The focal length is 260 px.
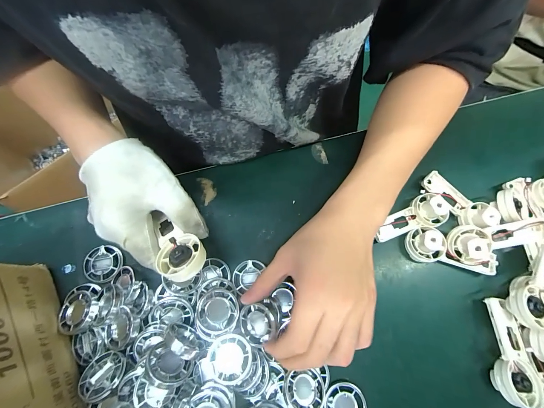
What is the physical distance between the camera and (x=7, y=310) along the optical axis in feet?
0.683

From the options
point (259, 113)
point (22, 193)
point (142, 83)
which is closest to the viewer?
point (142, 83)

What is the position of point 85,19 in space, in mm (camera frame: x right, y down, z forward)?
(-118, -116, 165)

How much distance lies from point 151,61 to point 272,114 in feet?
0.356

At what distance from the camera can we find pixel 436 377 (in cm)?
26.1

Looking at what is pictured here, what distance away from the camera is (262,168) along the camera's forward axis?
0.332 m

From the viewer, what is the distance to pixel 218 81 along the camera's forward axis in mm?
199

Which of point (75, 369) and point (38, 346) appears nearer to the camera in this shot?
point (38, 346)

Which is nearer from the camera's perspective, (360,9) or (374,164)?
(360,9)

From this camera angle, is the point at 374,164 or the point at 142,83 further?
the point at 374,164

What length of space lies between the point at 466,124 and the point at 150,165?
15.68 inches

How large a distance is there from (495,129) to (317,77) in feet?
0.934

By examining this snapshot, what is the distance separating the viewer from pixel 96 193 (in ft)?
0.726

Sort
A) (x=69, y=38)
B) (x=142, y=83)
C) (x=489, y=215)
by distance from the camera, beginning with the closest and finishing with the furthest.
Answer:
(x=69, y=38), (x=142, y=83), (x=489, y=215)

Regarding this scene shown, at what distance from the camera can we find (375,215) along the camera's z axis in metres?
0.238

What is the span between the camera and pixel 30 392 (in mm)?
193

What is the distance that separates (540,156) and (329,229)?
33.8 cm

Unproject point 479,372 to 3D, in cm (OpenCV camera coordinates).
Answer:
(20.8, 16.9, 26.1)

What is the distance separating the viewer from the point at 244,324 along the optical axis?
0.805 ft

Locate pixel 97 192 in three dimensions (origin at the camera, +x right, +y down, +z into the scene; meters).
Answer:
(-0.148, -0.010, 0.221)

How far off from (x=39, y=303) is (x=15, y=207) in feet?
2.066

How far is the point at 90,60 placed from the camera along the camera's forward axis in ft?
0.617

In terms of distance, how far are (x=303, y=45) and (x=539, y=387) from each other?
0.368m
